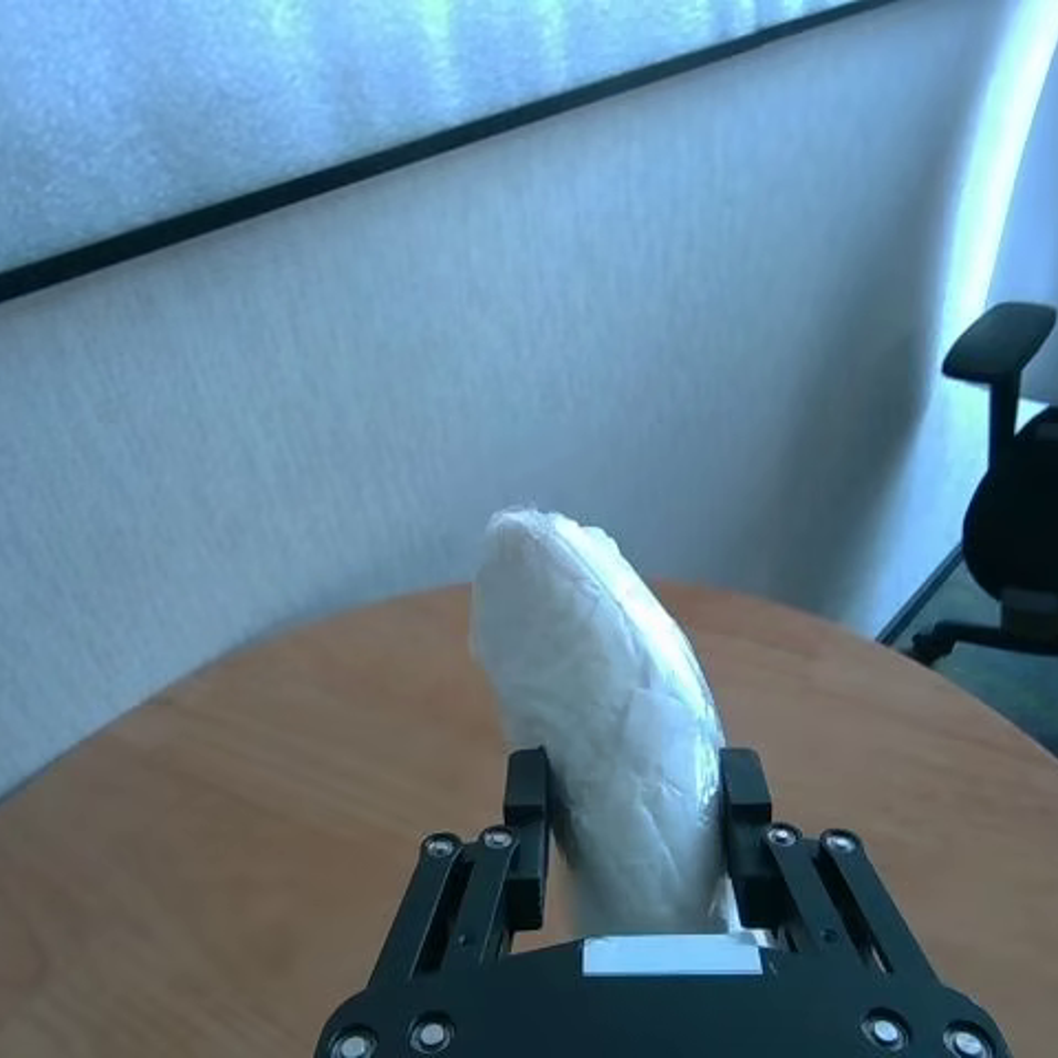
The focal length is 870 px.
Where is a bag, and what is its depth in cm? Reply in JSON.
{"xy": [602, 695], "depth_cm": 16.6}
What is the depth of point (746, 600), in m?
0.511
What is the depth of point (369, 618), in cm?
54.1
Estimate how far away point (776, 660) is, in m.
0.470
